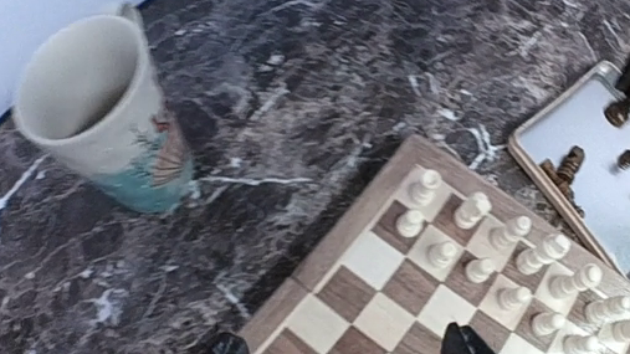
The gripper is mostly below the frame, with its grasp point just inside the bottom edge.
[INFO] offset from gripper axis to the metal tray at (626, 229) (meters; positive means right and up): 0.25, -0.12
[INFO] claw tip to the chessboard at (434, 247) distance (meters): 0.19
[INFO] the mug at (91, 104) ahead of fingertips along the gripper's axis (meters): 0.19
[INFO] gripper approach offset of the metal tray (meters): 0.18
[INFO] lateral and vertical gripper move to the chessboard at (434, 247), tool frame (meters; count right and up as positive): 0.06, -0.10
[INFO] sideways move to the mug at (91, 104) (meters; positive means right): -0.18
